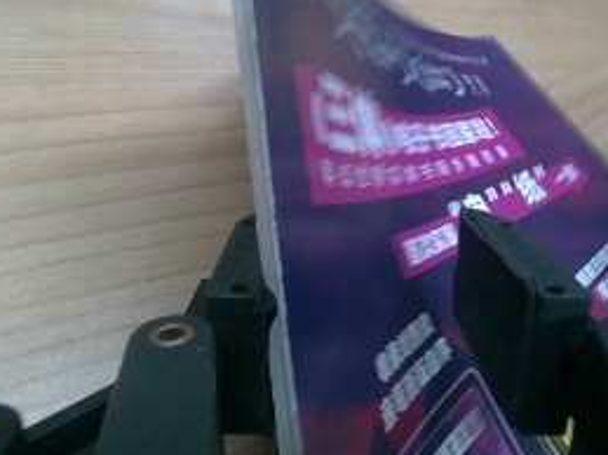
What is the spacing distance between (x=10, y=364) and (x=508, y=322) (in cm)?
9.3

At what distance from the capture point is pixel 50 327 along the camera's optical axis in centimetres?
10.7

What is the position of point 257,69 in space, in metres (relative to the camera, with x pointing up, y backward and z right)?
(0.028, -0.090, -0.008)

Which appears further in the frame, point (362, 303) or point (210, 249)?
point (210, 249)

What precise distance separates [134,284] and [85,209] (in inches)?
0.91

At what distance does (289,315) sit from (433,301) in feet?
0.14

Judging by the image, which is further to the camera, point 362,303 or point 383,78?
point 383,78

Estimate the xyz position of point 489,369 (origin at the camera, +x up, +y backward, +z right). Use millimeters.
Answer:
(-23, -83, 31)

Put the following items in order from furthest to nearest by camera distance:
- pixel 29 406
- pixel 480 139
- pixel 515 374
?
pixel 480 139 → pixel 29 406 → pixel 515 374

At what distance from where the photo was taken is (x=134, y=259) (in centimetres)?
12.1

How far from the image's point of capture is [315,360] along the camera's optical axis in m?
0.08

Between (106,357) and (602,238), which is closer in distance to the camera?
(106,357)

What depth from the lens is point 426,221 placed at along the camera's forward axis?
12.7cm

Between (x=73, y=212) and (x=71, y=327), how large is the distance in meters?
0.03

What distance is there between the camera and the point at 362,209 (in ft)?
0.34

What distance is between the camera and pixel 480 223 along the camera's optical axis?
0.09 m

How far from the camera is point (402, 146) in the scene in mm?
146

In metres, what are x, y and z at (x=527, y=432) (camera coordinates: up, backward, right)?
(-0.030, -0.074, 0.033)

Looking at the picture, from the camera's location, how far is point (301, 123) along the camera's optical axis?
96mm

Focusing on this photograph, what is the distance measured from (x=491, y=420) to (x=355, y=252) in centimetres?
4.0

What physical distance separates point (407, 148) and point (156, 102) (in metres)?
0.07

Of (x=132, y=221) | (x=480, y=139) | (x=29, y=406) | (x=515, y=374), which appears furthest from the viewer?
(x=480, y=139)

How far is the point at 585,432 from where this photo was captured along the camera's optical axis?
0.07m
